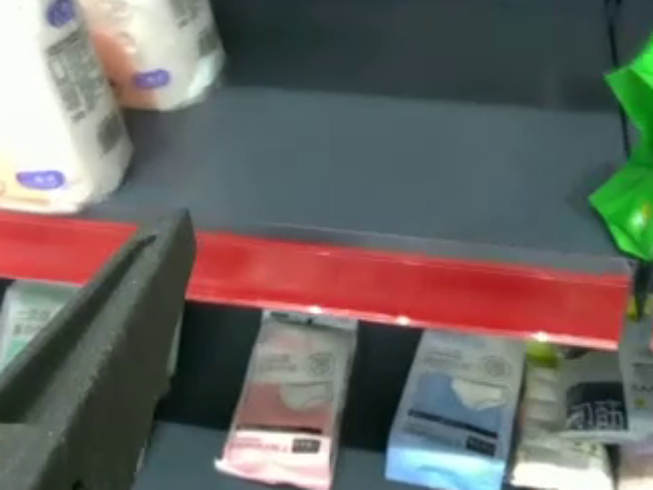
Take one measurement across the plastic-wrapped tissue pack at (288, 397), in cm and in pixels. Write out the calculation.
Physical span: about 11.3 cm
Opposite edges: (243, 388), (342, 408)
Apparent span = sqrt((342 - 243)^2 + (408 - 388)^2) = 101 px
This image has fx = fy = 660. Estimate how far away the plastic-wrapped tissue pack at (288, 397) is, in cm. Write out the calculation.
Depth = focal length * physical span / apparent span = 660 * 11.3 / 101 = 73.8 cm
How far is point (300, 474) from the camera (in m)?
0.66
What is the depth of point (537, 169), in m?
0.37
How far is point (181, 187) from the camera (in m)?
0.36
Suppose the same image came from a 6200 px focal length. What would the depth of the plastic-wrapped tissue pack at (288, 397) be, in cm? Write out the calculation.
Depth = focal length * physical span / apparent span = 6200 * 11.3 / 101 = 693.7 cm
